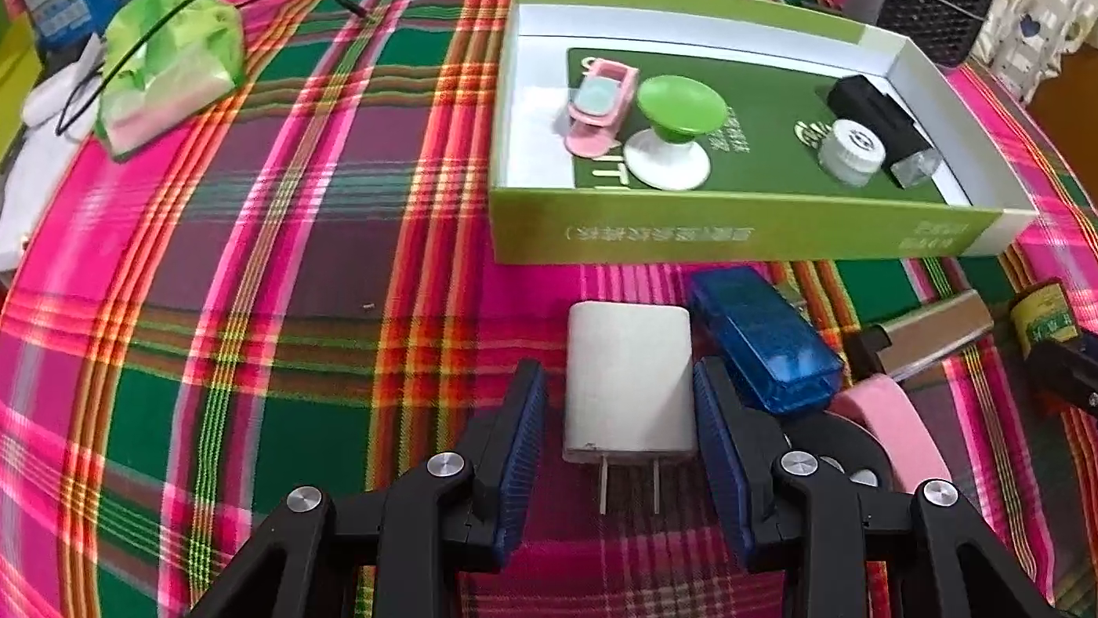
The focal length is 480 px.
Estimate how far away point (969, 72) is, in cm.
33.9
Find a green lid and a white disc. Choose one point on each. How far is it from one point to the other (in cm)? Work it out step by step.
Green lid: pixel (680, 108), depth ≈ 16.1 cm
White disc: pixel (663, 165), depth ≈ 17.9 cm
Difference across the image ≈ 1.7 cm
Depth difference = 17.9 − 16.1 = 1.8 cm
Distance = √(difference across the image² + depth difference²) = √(1.7² + 1.8²) = 2.5 cm
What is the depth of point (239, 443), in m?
0.101
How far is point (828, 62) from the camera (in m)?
0.258
